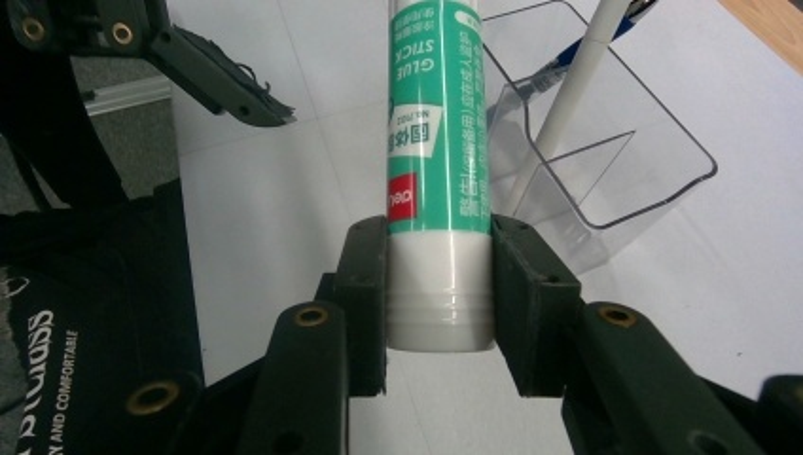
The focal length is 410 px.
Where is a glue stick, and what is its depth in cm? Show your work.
Position in the image: (438, 198)
Edge pixels: (389, 176), (485, 176)
Size in the image = 485 - 389 = 96 px
Actual size: about 2.3 cm
Depth = focal length * actual size / size in the image = 410 * 2.3 / 96 = 9.8 cm
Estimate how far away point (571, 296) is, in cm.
7.4
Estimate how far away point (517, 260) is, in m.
0.082
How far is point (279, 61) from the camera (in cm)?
34.8
